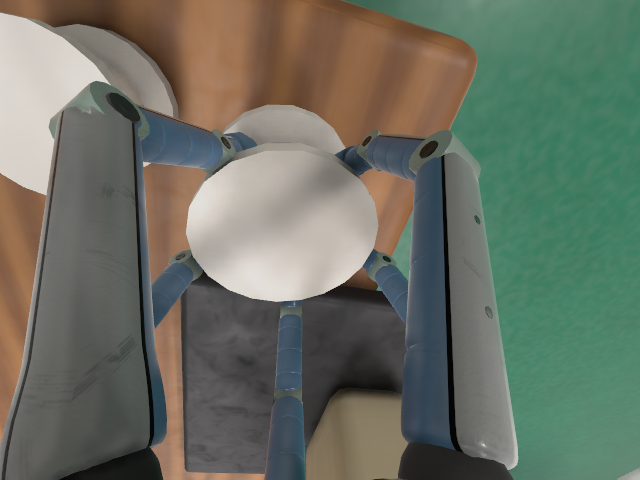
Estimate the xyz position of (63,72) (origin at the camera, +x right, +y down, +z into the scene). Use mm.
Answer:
(-123, -81, 136)

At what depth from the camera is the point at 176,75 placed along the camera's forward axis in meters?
0.197

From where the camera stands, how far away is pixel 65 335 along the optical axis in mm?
36

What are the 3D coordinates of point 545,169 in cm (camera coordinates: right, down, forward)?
(86.2, -26.9, 108.2)

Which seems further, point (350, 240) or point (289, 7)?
point (289, 7)

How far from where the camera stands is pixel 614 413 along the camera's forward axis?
2237mm

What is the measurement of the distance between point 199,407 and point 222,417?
38mm

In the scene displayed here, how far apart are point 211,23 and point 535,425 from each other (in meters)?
3.198

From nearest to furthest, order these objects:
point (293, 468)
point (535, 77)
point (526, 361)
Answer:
point (293, 468), point (535, 77), point (526, 361)

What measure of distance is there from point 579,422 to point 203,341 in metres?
3.276

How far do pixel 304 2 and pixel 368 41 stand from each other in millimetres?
48

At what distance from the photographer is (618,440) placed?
8.305 ft

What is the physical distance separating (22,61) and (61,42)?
0.073 ft

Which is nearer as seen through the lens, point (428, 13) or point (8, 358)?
point (8, 358)

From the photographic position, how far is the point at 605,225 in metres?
1.241

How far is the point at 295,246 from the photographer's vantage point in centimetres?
13.9

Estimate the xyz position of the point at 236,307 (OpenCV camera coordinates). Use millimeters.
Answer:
(-82, 66, 279)

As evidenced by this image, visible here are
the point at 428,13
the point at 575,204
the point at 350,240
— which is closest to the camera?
the point at 350,240

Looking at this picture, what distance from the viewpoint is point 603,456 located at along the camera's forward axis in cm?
271.9

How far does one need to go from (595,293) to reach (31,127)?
2093 mm

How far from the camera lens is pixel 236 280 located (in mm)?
148

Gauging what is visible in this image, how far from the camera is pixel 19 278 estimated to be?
281 mm

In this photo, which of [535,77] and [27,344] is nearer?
[27,344]
